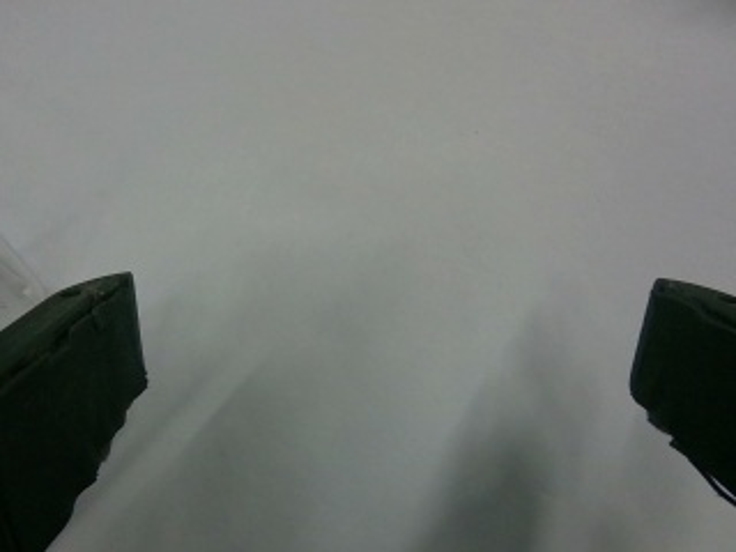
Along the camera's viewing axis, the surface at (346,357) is 12.3 cm out.
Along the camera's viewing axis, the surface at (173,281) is 12.9 cm out.
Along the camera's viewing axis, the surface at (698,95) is 19.9 cm out.
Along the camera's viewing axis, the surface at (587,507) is 11.1 cm out.
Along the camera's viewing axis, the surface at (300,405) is 11.5 cm out.
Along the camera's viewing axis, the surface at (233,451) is 10.8 cm out.
